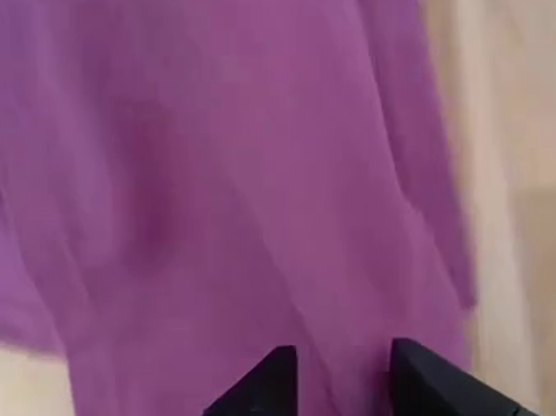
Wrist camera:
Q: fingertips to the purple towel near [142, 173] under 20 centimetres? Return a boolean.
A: True
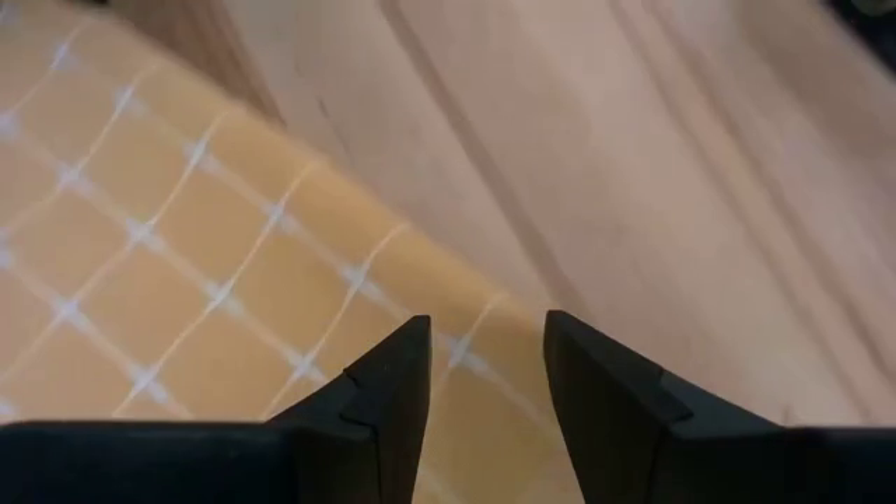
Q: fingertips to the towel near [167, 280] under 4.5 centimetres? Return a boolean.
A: False
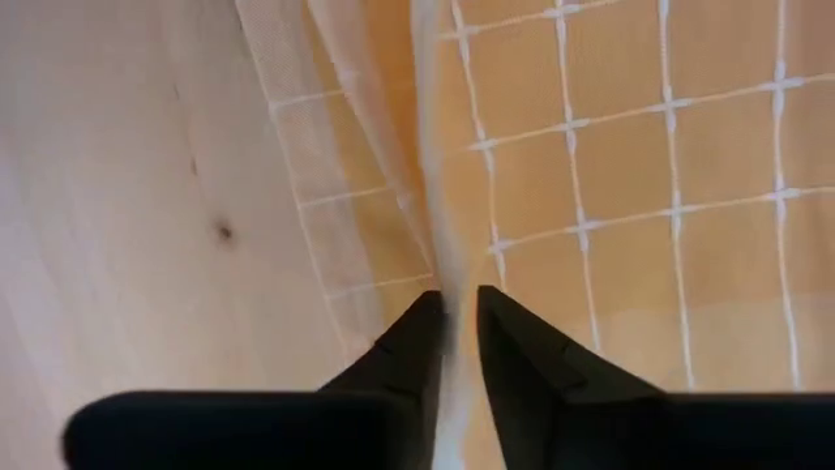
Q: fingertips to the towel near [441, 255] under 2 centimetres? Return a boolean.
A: False
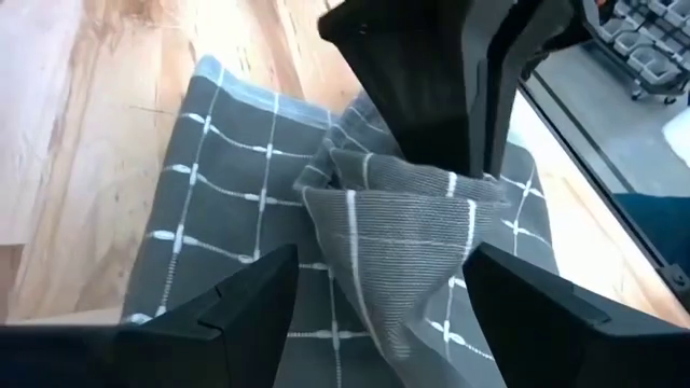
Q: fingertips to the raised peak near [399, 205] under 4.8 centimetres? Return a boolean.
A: True
